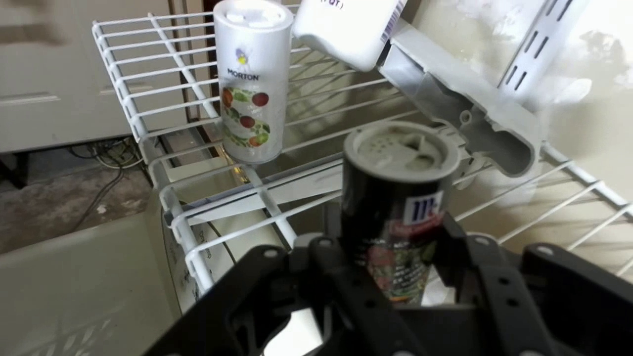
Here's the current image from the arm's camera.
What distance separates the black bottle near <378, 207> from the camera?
approx. 122 millimetres

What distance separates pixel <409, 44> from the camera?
approx. 341 millimetres

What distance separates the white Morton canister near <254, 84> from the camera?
approx. 199 millimetres

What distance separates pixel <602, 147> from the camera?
approx. 306 millimetres

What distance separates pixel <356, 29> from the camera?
approx. 297 millimetres

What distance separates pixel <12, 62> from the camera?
approx. 1353 millimetres

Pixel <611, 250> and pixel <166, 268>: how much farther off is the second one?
approx. 170 millimetres

